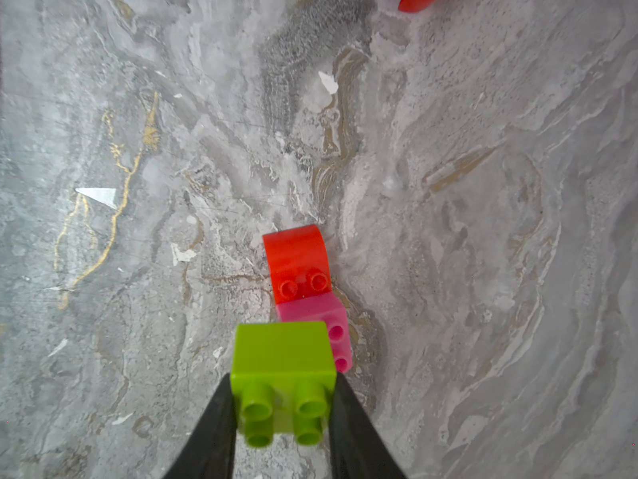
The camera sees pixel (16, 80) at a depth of 10.7 centimeters.
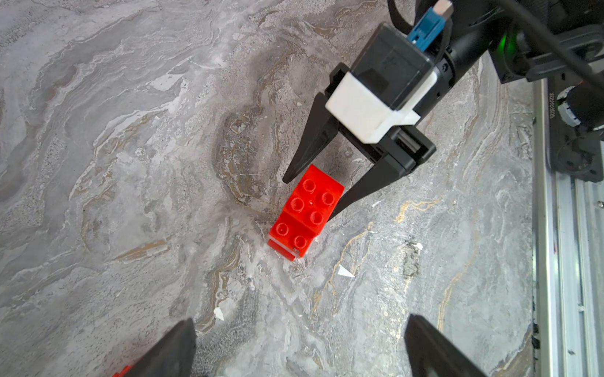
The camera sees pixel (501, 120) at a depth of 34.7 centimeters.
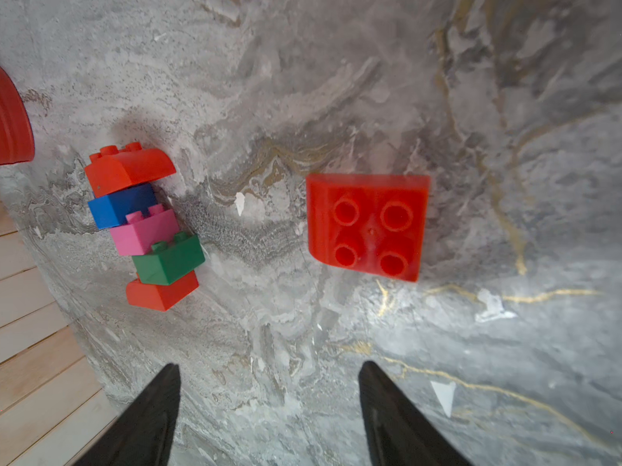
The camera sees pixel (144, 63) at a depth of 14.0 centimeters.
